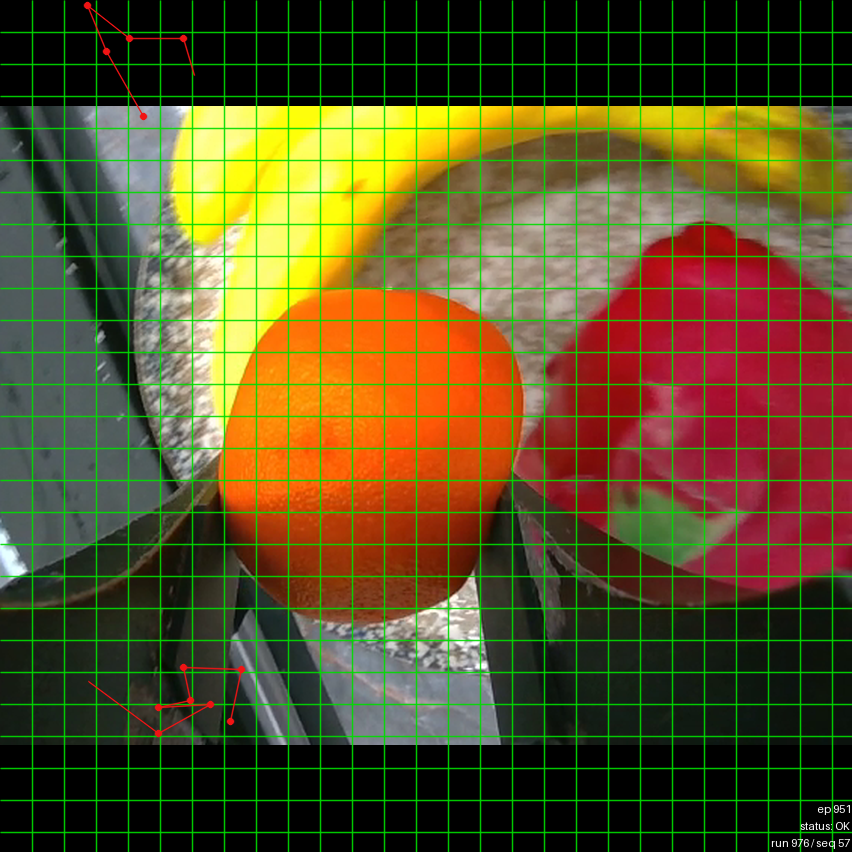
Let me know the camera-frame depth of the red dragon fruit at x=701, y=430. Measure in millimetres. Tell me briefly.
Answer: Somewhere near 129 mm.
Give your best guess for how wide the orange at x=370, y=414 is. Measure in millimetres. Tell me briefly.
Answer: Around 54 mm, I'd say.
